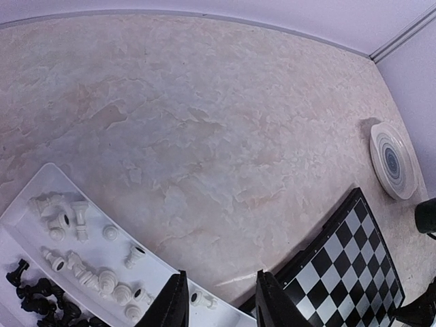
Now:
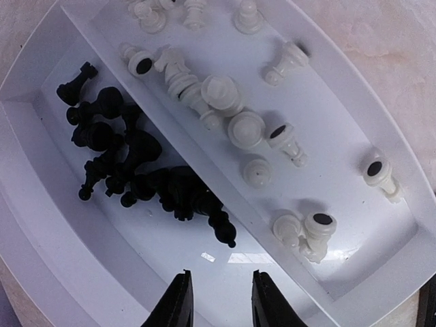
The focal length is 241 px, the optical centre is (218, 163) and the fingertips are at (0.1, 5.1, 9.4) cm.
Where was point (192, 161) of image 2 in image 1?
[98, 314]
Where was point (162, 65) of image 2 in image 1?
[71, 265]
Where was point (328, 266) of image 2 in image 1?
out of view
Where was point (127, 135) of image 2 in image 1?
[60, 304]
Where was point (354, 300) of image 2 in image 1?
out of view
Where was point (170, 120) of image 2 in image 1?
[83, 296]
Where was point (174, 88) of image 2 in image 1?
[82, 281]
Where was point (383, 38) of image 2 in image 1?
[189, 222]
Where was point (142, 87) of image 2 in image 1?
[62, 278]
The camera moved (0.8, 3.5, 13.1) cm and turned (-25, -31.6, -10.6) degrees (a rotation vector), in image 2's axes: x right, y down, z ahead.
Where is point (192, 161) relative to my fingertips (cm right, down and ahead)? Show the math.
In image 1: (98, 314)
Lens distortion: too large to triangulate
Estimated depth ≈ 10.9 cm
Right of the camera = (x − centre x) × depth / focal length = (192 − 218) × 10.9 / 241 = -1.2 cm
Down from the camera = (y − centre y) × depth / focal length = (161 − 163) × 10.9 / 241 = -0.1 cm
From the fingertips = (right, down, depth) − fingertips = (-1.2, -0.1, 10.9) − (0.1, 5.1, 9.4) = (-1.3, -5.2, 1.5) cm
If I closed now, would that point be between the fingertips? no
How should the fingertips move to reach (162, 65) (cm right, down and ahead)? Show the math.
In image 1: (71, 265)
Lens distortion: too large to triangulate
Estimated depth ≈ 12.2 cm
Right of the camera ≈ -3.1 cm
Down from the camera ≈ -5.4 cm
From the fingertips = (right, down, depth) − fingertips = (-3.1, -5.4, 12.2) − (0.1, 5.1, 9.4) = (-3.2, -10.5, 2.8) cm
If I closed now, would that point be between the fingertips? no
